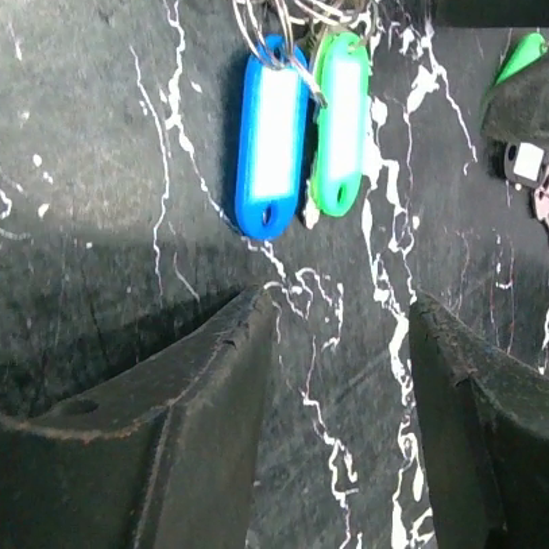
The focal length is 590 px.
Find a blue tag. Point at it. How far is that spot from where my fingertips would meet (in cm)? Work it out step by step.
Where the fingertips would meet: at (337, 300), depth ~ 14.9 cm
Blue tag: at (275, 96), depth ~ 13.7 cm
Ahead = object depth - fingertip depth = 13.7 - 14.9 = -1.2 cm
Right of the fingertips ~ -1.4 cm
Down from the fingertips ~ -4.9 cm
Straight-line distance = sqrt(ahead**2 + right**2 + down**2) = sqrt((-1.2)**2 + (-1.4)**2 + (-4.9)**2) = 5.2 cm
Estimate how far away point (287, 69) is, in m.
0.138
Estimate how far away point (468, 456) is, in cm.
7.8
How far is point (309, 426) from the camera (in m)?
0.177
